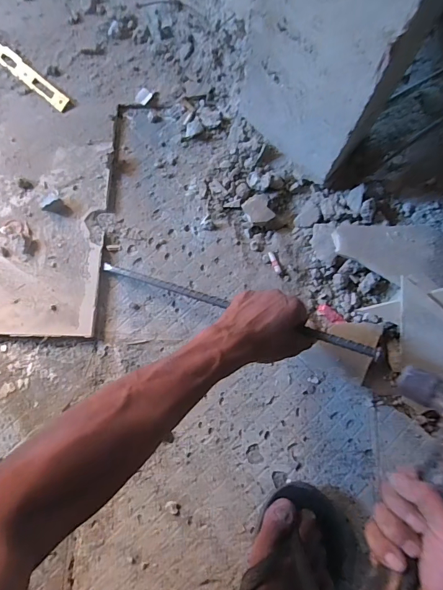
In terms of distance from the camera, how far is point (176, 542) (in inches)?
19.53

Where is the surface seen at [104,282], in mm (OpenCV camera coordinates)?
(-178, -19, 567)

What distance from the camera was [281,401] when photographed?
0.534 meters

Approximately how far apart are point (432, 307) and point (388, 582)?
0.313 metres

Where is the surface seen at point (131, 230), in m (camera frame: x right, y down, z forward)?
(-0.141, -0.102, 0.585)

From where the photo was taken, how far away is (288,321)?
431 millimetres

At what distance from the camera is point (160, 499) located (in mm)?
506

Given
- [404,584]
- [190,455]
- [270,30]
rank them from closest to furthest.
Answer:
[404,584], [270,30], [190,455]

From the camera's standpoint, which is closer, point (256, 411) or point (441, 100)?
point (256, 411)

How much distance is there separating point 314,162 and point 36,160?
441mm

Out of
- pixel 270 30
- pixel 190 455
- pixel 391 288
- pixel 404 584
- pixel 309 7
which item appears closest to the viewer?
pixel 404 584

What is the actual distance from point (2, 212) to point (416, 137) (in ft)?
2.213

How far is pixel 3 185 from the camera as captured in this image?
58.6 cm

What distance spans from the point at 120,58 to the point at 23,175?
0.871 ft

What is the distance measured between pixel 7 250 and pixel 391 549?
595 mm

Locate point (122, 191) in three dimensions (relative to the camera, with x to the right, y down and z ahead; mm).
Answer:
(-159, -166, 597)

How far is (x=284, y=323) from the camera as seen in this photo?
1.402 feet

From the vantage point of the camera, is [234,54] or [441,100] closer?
[234,54]

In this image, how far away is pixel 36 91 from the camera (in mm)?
620

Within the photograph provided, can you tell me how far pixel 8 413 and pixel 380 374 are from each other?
0.528m

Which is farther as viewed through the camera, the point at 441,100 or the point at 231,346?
the point at 441,100

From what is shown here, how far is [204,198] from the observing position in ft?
1.948

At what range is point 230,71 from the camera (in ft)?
1.920
